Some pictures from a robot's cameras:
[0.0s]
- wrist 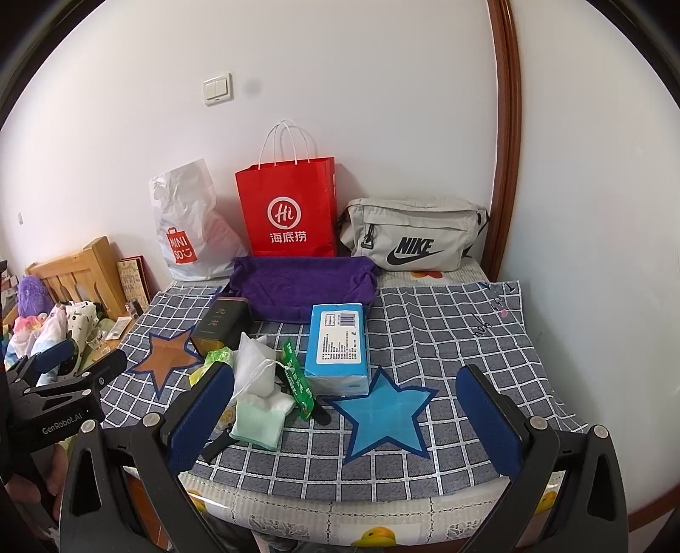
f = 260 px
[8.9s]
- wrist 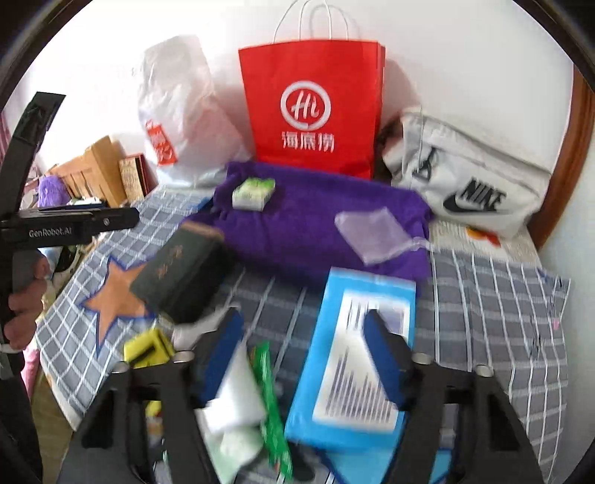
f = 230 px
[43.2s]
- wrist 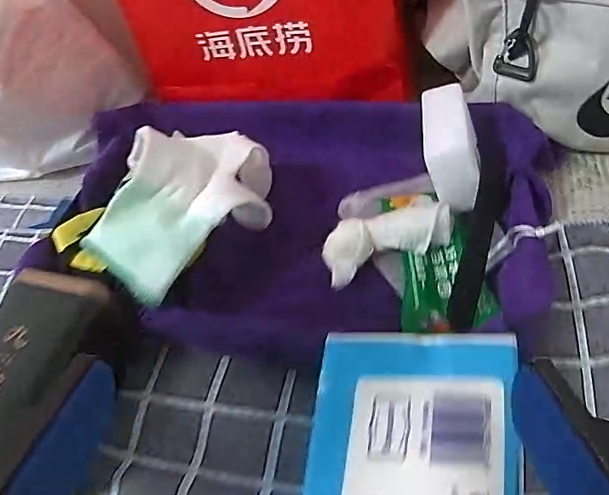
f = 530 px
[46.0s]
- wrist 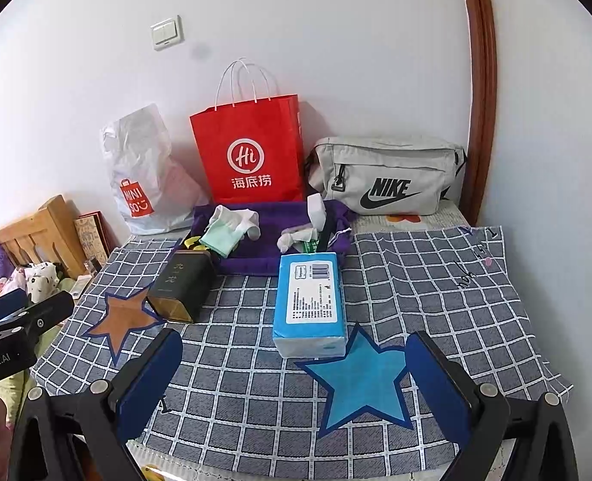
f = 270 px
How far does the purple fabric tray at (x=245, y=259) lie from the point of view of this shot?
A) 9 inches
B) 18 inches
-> B
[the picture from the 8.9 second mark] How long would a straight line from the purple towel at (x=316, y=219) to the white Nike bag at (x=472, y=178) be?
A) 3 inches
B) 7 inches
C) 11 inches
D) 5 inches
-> C
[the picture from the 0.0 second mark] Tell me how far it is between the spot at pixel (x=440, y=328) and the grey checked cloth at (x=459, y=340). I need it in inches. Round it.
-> 2 inches
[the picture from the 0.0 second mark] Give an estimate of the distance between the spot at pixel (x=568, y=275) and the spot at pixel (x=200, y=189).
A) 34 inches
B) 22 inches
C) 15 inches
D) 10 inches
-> A
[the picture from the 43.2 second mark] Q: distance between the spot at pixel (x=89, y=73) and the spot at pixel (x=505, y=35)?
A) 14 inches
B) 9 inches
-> A
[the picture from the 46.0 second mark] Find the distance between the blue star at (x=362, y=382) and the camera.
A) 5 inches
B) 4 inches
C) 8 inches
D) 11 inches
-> D
